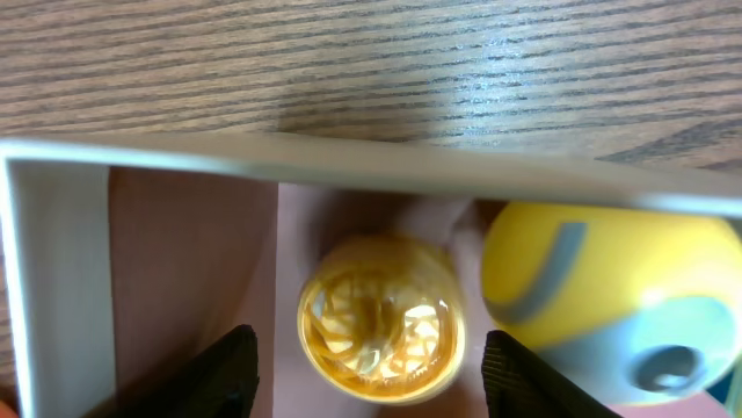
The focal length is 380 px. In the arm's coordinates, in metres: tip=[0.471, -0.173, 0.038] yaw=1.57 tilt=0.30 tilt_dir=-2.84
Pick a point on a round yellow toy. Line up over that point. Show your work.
Round yellow toy: pixel (611, 282)
Where the gripper would land: (372, 327)
Gap right in the image ~ 0.050 m
Gap up in the image ~ 0.023 m
Image right, in the arm's axes = (cos(yaw), sin(yaw)) = (cos(1.57), sin(1.57)) = (0.001, 1.000)
Image up, in the arm's axes = (-sin(yaw), cos(yaw)) = (-1.000, 0.001)
Move = gap right * image right + gap up * image up = 0.050 * (0.001, 1.000) + 0.023 * (-1.000, 0.001) = (-0.023, 0.050) m
New position = tip + move = (0.471, -0.173) + (-0.023, 0.050) = (0.448, -0.123) m
Distance to move = sqrt((-0.023)**2 + 0.050**2) = 0.055 m
Lined up already (within 0.02 m)? 0.055 >= 0.02, so no
